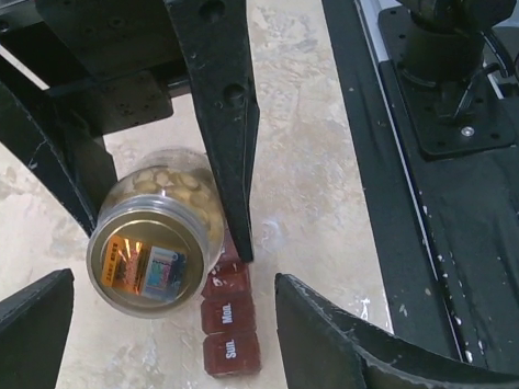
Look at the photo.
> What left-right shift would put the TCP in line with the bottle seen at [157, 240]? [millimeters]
Left: 4 mm
